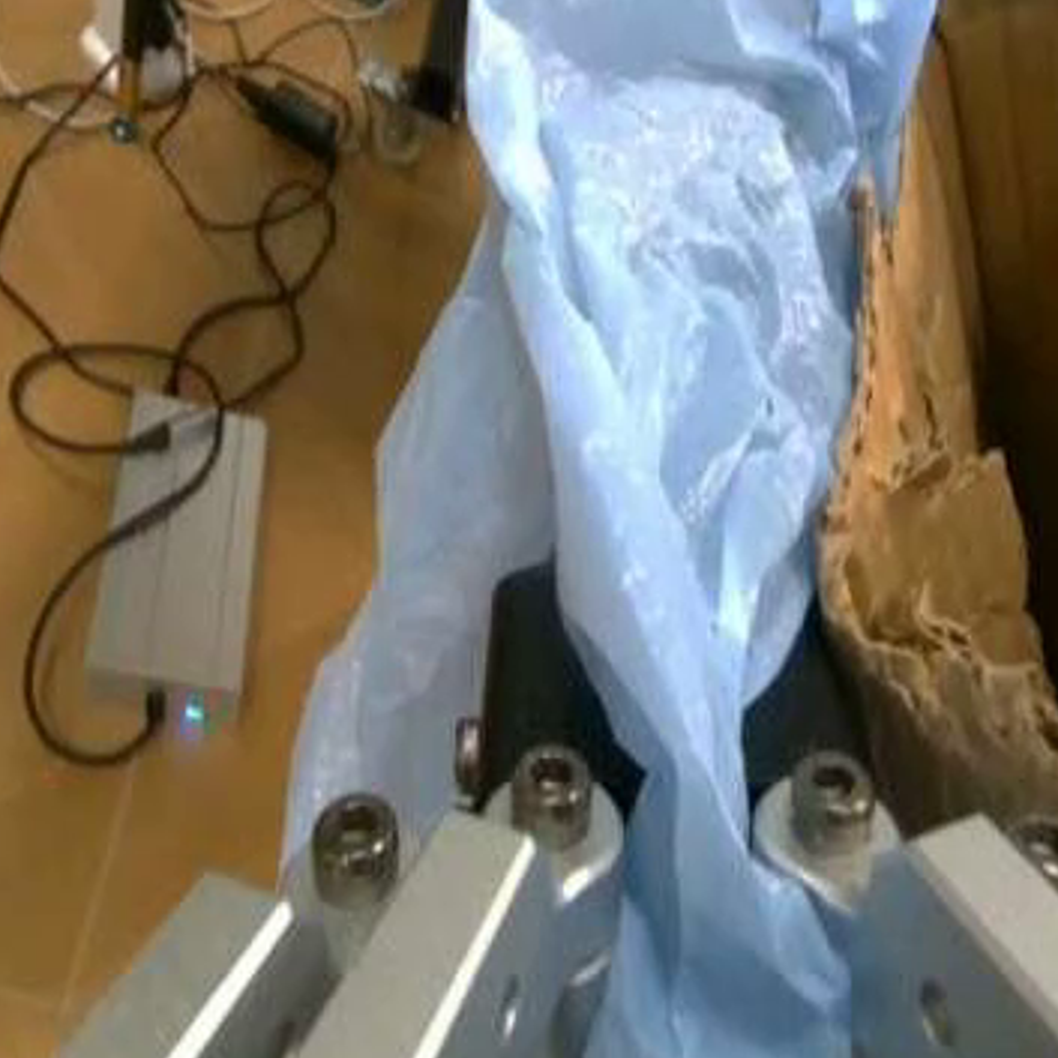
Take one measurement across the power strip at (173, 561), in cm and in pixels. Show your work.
Actual span ≈ 11.9 cm
Opposite edges: (116, 551), (248, 575)
Span in pixels = √((248 - 116)² + (575 - 551)²) = 134 px
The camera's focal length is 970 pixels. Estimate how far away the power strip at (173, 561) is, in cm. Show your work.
Depth = focal length × actual span / span in pixels = 970 × 11.9 / 134 = 86.1 cm
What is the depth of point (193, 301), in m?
1.105
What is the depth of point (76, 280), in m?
1.053
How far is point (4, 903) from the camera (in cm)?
76.0
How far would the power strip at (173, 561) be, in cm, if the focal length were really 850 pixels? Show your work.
Depth = focal length × actual span / span in pixels = 850 × 11.9 / 134 = 75.5 cm
